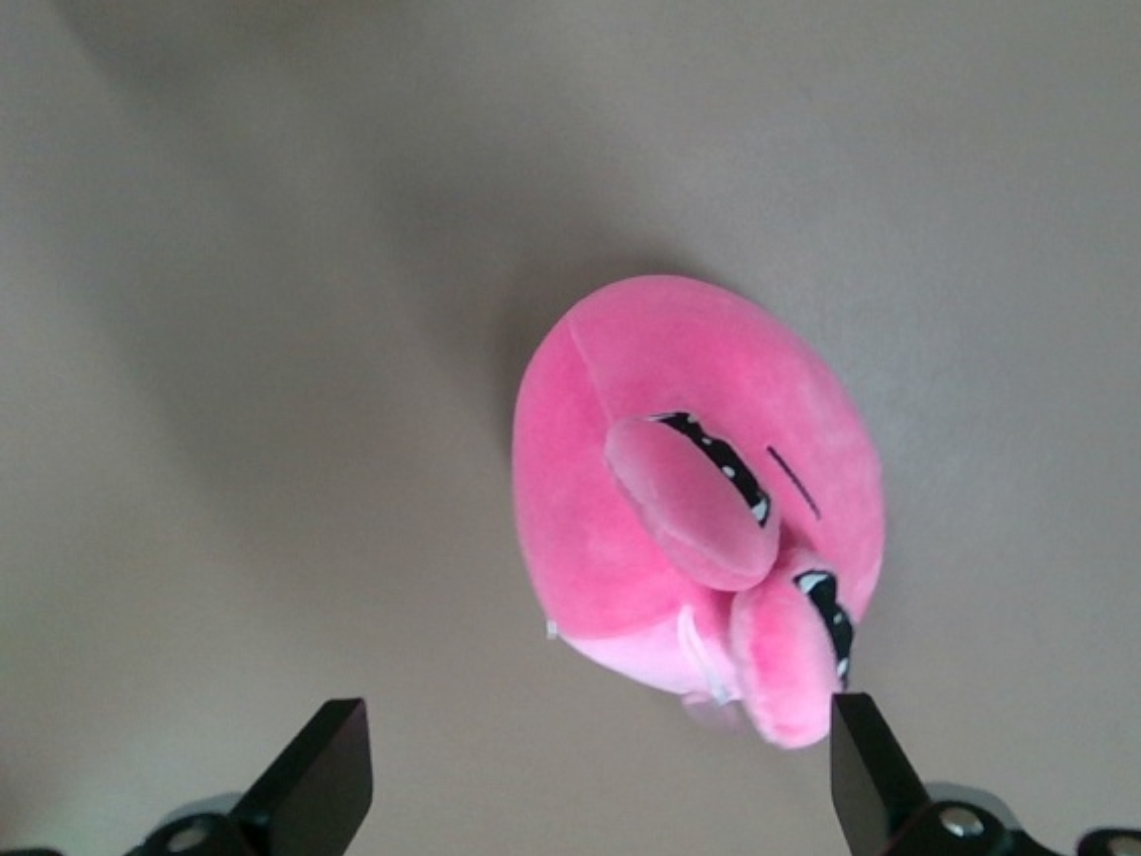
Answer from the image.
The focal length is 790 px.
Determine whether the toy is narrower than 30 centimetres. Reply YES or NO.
YES.
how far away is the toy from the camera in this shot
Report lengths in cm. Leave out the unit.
22.9
